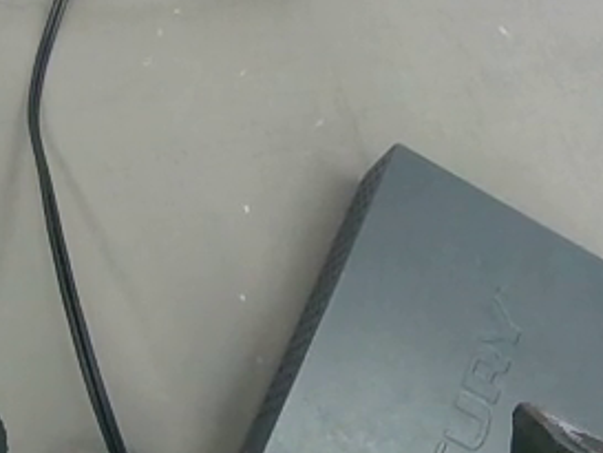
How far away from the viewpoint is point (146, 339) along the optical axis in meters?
0.237

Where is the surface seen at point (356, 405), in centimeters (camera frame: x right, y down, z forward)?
(1.4, 4.6, 22.1)

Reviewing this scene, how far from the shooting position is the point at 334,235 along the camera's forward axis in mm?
266

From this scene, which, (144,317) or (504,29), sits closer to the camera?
(144,317)

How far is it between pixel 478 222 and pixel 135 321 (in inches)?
3.98

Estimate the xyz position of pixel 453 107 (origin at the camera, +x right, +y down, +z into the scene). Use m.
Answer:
(0.050, -0.039, 0.295)

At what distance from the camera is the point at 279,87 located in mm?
278

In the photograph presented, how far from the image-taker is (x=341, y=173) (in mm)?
274

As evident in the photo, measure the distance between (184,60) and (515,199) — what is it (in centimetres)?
11.6

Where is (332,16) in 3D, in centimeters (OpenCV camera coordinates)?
(1.0, -6.8, 29.3)

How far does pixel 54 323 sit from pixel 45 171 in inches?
1.73

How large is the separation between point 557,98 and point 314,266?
0.369 feet

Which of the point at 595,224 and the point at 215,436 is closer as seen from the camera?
the point at 215,436

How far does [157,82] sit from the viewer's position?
0.873 feet

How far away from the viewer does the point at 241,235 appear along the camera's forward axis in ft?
0.842

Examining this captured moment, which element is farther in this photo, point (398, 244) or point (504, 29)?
point (504, 29)

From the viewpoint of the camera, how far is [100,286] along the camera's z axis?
23.9 cm

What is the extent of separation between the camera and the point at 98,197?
0.247m

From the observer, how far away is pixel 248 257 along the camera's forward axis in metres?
0.255

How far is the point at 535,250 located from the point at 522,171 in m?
0.049

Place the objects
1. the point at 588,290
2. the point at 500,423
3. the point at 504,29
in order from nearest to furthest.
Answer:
the point at 500,423 < the point at 588,290 < the point at 504,29

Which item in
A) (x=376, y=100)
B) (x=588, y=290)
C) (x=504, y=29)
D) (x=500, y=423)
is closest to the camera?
(x=500, y=423)

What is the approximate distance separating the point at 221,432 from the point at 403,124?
0.117 meters
